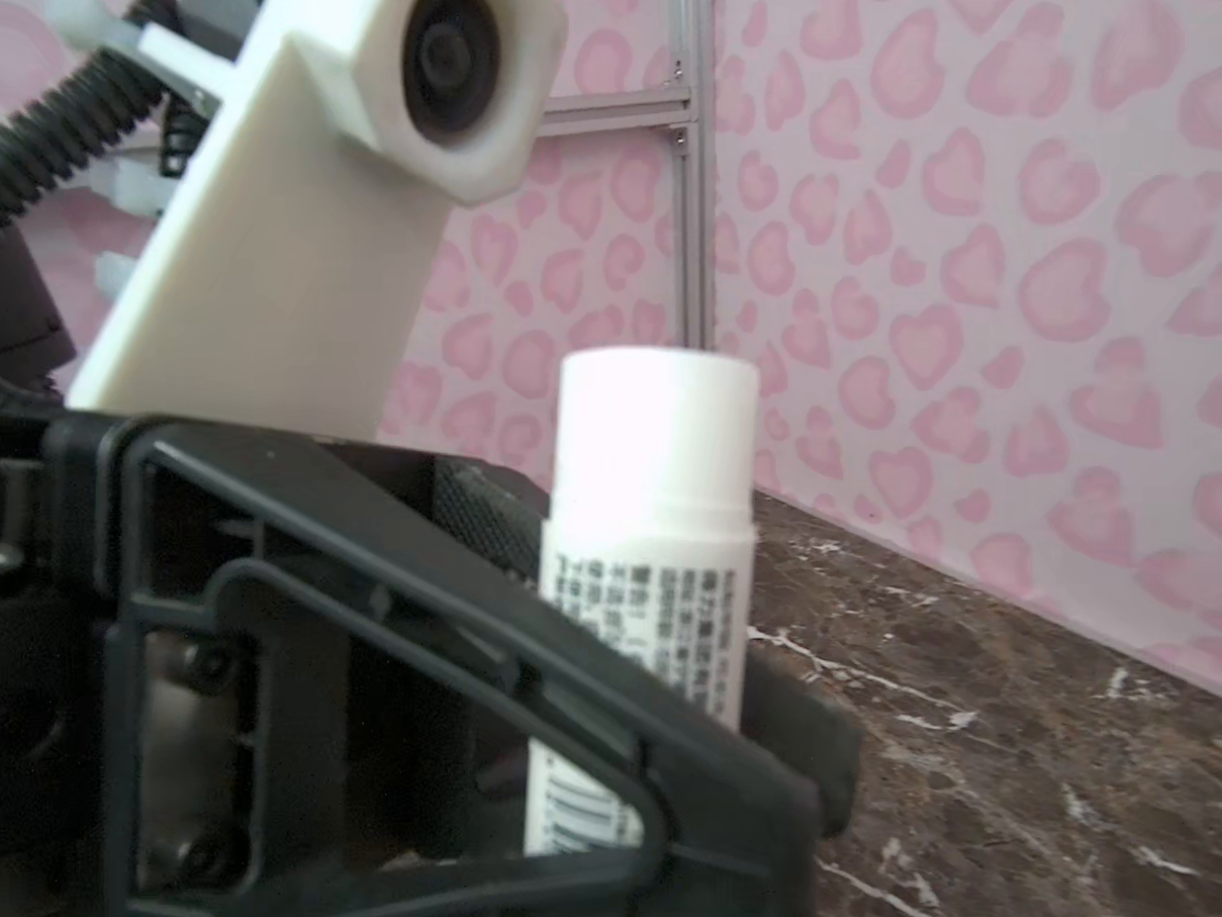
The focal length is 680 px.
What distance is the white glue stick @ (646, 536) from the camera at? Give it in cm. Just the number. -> 7.2
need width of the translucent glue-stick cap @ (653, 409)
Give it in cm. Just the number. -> 2.2
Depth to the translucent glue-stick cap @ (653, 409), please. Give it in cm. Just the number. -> 7.3
